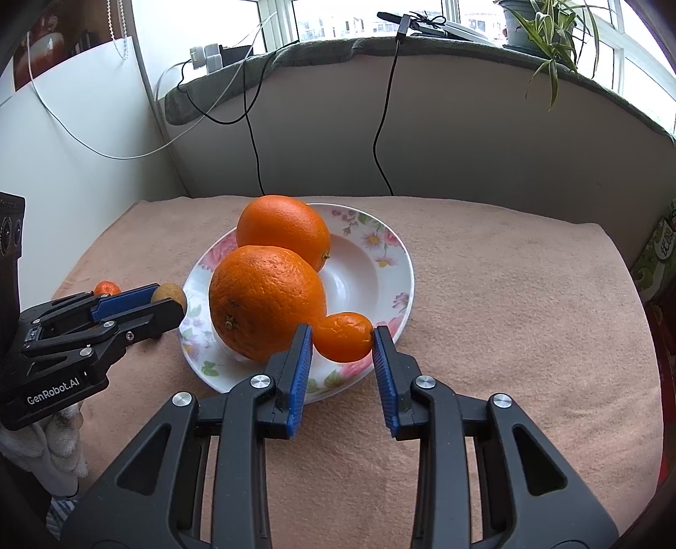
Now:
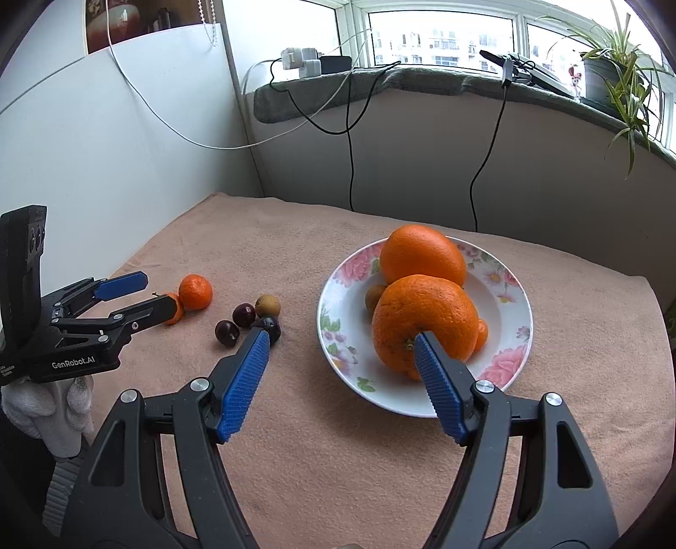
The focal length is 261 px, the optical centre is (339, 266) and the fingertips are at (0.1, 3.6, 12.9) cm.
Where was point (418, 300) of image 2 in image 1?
[231, 272]
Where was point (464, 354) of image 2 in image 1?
[290, 329]
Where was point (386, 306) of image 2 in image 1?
[211, 283]
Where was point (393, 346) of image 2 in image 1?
[220, 326]
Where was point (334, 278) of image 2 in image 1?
[200, 264]
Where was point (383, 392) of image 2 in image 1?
[226, 376]
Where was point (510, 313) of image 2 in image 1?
[389, 278]
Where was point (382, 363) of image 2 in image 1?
[226, 346]
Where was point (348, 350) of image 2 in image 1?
[204, 334]
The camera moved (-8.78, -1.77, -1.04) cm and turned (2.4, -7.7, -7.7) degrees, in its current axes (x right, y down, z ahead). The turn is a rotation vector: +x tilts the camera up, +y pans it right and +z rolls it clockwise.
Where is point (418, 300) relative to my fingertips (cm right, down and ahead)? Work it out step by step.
Same point in image 1: (231, 272)
Lens distortion: small
Corrected for the turn = (231, 272) rotated by (-2.4, 7.7, 7.7) degrees = (269, 271)
Disparity in x = 269 − 418 = -149 px
Pixels from centre = 269 − 339 = -70 px
Depth = (focal length × move right − pixels from centre × move ahead) ÷ disparity = (261 × (-8.78) − (-70) × (-1.04)) ÷ (-149) = (-2291.58 − 72.8) ÷ (-149) = -2364.38 ÷ (-149) = 15.9 cm
Right of the camera ≈ 5.0 cm
Down from the camera ≈ 2.1 cm
Offset = (right, down, depth) − fingertips = (5.0, 2.1, 15.9) − (0.1, 3.6, 12.9) = (4.9, -1.5, 3.0) cm
If I closed now, would that point be between the fingertips? no
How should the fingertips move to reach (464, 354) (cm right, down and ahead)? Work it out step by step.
Same point in image 1: (290, 329)
Lens distortion: too large to triangulate
Depth ≈ 14.3 cm
Right of the camera ≈ 7.8 cm
Down from the camera ≈ 5.5 cm
Offset = (right, down, depth) − fingertips = (7.8, 5.5, 14.3) − (0.1, 3.6, 12.9) = (7.7, 1.9, 1.4) cm
If I closed now, would that point be between the fingertips? no
